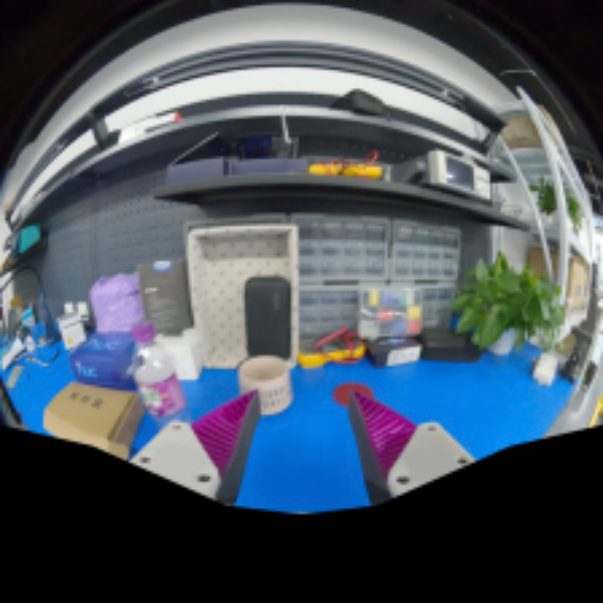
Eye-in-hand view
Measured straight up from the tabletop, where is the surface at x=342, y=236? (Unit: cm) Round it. Its height is 32 cm.
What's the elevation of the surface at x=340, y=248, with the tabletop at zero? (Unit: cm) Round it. It's 29 cm up.
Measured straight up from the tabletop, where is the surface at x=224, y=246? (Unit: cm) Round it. It's 31 cm up.
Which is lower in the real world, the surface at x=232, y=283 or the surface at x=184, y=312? The surface at x=184, y=312 is lower.
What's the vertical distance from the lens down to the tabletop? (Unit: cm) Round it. It's 33 cm up.
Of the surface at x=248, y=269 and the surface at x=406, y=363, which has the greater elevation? It's the surface at x=248, y=269.
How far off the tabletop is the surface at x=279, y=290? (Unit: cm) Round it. It's 20 cm up.
